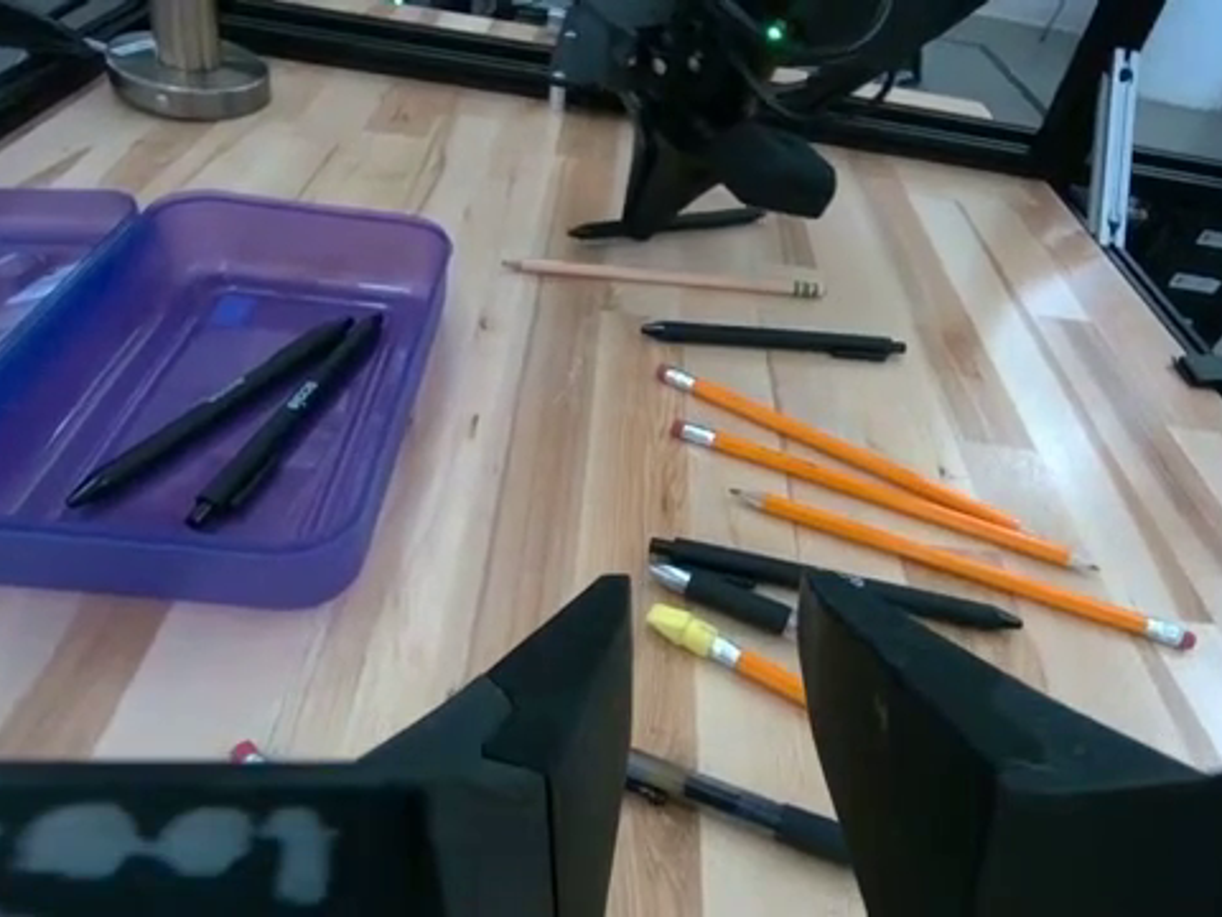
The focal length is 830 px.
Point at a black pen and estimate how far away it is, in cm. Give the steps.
Pixel: (182, 431)
Opposite edges: (69, 505), (353, 321)
Size in the image = sqrt((353 - 69)^2 + (505 - 321)^2) = 338 px
True size: about 13.7 cm
Depth = focal length * true size / size in the image = 830 * 13.7 / 338 = 33.6 cm
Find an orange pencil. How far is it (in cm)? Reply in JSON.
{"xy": [1093, 610], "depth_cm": 32.5}
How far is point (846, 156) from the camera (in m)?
0.659
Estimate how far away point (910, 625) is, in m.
0.088
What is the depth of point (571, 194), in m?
0.532
